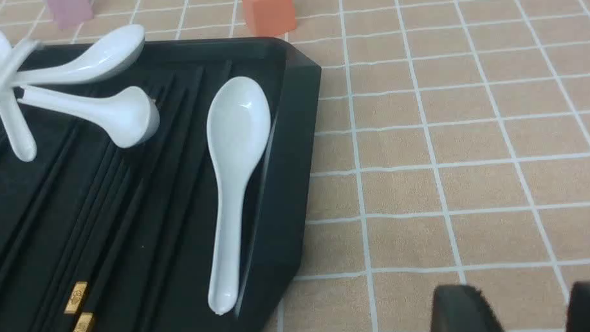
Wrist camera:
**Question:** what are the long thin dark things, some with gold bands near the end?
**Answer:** they look like chopsticks.

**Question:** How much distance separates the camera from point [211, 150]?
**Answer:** approx. 38.0cm

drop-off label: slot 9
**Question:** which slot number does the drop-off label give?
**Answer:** it gives slot 9.

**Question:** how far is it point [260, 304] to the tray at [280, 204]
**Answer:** approx. 6.0cm

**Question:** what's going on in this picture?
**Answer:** a black tray holding white spoons and dark chopsticks sits on a beige tiled surface, with a couple of colored blocks behind it and dark gripper tips at the bottom right.

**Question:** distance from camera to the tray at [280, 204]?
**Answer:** approx. 32.8cm

